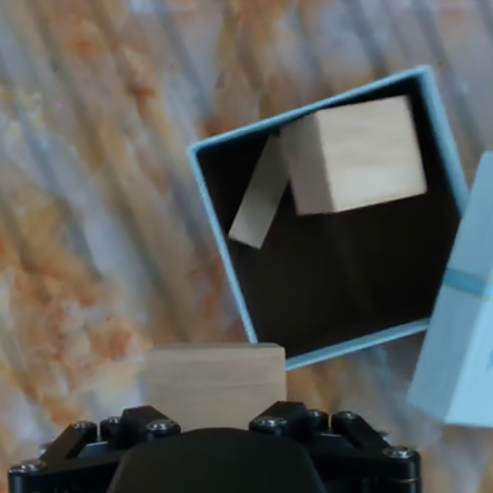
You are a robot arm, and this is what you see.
**How much jaw opening does the wooden block at (348,148) require? No need to be exact.**
80 millimetres.

